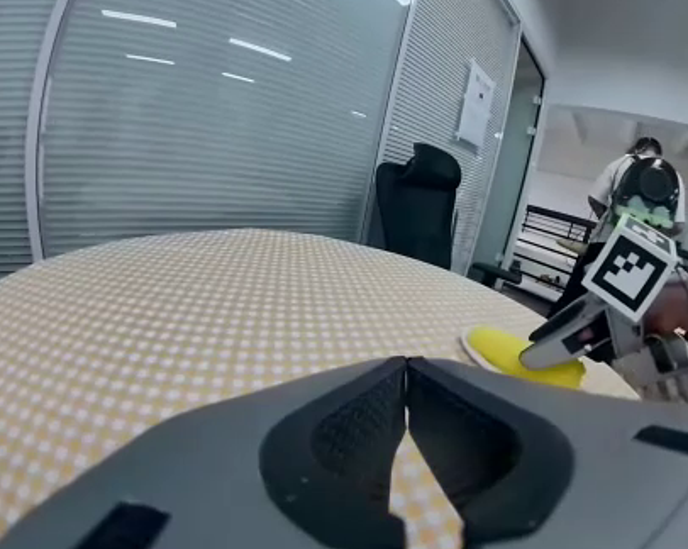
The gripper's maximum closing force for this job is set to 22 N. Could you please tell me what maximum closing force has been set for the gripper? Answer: The gripper's maximum closing force is set to 22 N.
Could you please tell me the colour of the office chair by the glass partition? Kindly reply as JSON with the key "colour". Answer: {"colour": "black"}
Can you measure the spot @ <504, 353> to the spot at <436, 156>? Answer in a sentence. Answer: distance from the spot @ <504, 353> to the spot at <436, 156> is roughly 87.4 centimetres
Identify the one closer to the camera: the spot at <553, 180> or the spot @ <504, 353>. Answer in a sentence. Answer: Comparing the spot at <553, 180> with the spot @ <504, 353>, the nearer to the camera is the spot @ <504, 353>.
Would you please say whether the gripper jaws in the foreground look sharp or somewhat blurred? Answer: The gripper jaws in the foreground look somewhat blurred.
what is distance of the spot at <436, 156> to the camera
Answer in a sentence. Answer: Looking through the camera, the spot at <436, 156> is about 91.7 centimetres away.
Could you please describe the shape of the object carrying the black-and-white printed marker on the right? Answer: It is shaped like a cube.
